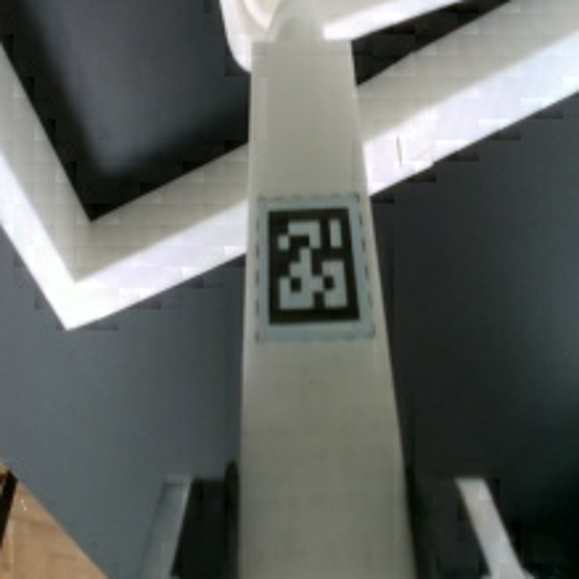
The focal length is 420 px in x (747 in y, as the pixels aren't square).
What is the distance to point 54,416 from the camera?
34.9 cm

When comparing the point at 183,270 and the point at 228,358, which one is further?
the point at 228,358

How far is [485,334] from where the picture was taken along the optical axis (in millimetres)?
330

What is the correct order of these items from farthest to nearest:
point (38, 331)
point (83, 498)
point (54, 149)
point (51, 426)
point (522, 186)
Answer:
point (83, 498), point (51, 426), point (38, 331), point (522, 186), point (54, 149)

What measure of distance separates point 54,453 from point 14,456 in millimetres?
34

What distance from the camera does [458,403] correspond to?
0.367 meters

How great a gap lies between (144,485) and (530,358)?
1.153 feet

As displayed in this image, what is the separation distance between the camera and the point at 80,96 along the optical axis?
0.754ft

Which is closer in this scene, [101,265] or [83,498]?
[101,265]

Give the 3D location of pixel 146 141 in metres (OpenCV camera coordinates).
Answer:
(-0.083, -0.049, 0.244)

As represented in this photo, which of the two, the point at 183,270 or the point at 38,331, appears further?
the point at 38,331

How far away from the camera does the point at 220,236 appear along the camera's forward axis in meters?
0.236

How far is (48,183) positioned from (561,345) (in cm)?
37.8

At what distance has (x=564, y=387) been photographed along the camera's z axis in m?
0.367

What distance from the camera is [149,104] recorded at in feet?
0.767

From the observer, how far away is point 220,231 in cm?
23.4

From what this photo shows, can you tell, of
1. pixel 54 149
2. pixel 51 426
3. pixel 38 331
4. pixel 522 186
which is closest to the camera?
pixel 54 149

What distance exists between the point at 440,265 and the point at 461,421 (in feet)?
0.406

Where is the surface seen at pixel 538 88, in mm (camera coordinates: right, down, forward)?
(123, -56, 206)

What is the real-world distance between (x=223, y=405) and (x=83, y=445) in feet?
0.419

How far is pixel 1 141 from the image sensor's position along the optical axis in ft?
0.677

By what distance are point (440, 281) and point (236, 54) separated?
18.3 cm

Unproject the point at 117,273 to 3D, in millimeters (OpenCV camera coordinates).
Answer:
(-99, -5, 243)
